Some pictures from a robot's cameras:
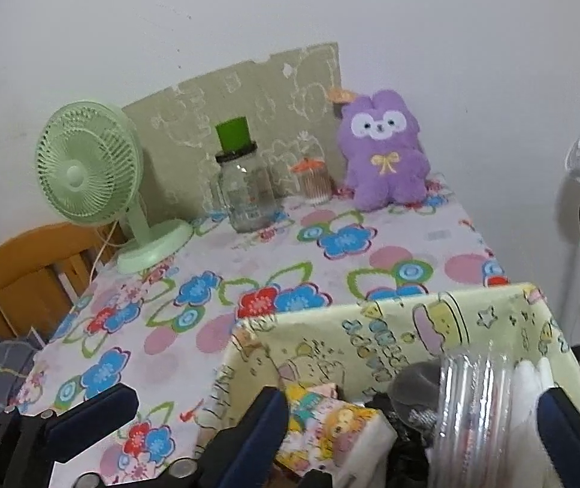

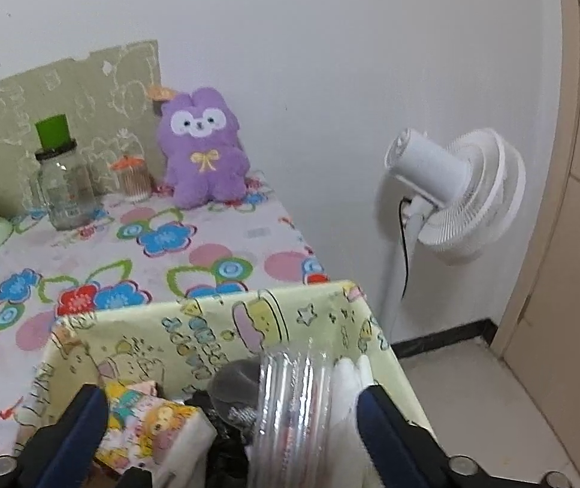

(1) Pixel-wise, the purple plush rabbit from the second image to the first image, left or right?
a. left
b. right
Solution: b
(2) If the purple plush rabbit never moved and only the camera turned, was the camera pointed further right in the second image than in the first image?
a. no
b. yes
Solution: b
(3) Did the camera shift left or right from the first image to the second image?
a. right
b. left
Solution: a
